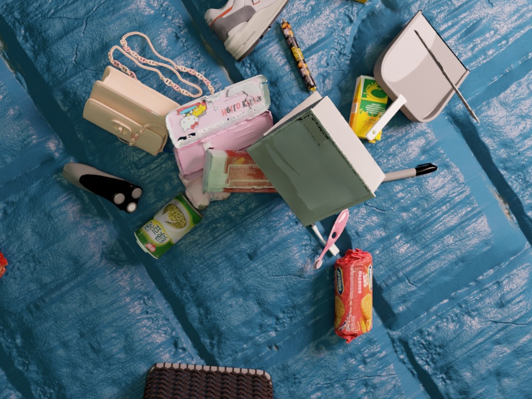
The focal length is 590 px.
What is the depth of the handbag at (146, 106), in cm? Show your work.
Edges: (126, 33), (213, 93)
Actual span ≈ 19.7 cm
Span in pixels = √((213 − 126)² + (93 − 33)²) = 106 px
Distance from the camera = focal length × actual span / span in pixels = 590 × 19.7 / 106 = 109.7 cm
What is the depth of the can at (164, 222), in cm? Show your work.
Edges: (142, 249), (192, 205)
Actual span ≈ 12.6 cm
Span in pixels = √((192 − 142)² + (249 − 205)²) = 67 px
Distance from the camera = focal length × actual span / span in pixels = 590 × 12.6 / 67 = 111.0 cm
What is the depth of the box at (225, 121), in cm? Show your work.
Edges: (173, 148), (270, 106)
Actual span ≈ 19.3 cm
Span in pixels = √((270 − 173)² + (148 − 106)²) = 106 px
Distance from the camera = focal length × actual span / span in pixels = 590 × 19.3 / 106 = 107.4 cm
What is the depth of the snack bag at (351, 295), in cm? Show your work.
Edges: (349, 249), (349, 342)
Actual span ≈ 18.0 cm
Span in pixels = 342 − 249 = 93 px
Distance from the camera = focal length × actual span / span in pixels = 590 × 18.0 / 93 = 114.2 cm
